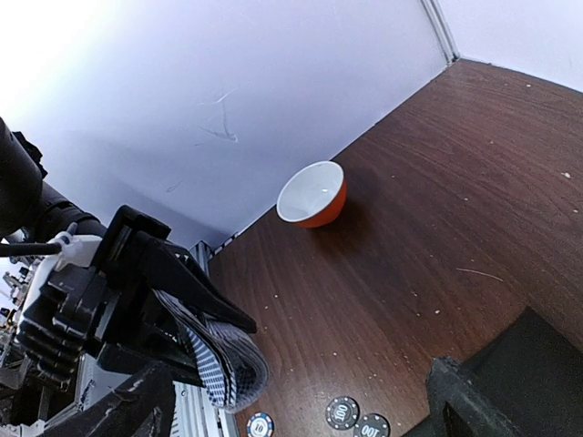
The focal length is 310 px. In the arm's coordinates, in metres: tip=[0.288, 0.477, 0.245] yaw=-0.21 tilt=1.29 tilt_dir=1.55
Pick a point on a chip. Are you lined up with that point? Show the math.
Chip: at (342, 411)
Where the gripper would land if lowered vertically: (433, 427)
Error right in the picture ≈ -0.092 m
Error up in the picture ≈ 0.037 m
Picture right, in the arm's axes = (cos(yaw), sin(yaw)) = (cos(-0.21), sin(-0.21)) = (0.978, -0.208)
Picture up, in the arm's axes = (-sin(yaw), cos(yaw)) = (0.208, 0.978)
Move = error right × picture right + error up × picture up = -0.092 × (0.978, -0.208) + 0.037 × (0.208, 0.978) = (-0.082, 0.055) m
Target = tip + move = (0.288, 0.477) + (-0.082, 0.055) = (0.206, 0.532) m
Length of the move = √((-0.082)² + 0.055²) = 0.099 m
Lined up (within 0.02 m)? 0.099 ≥ 0.02, so no
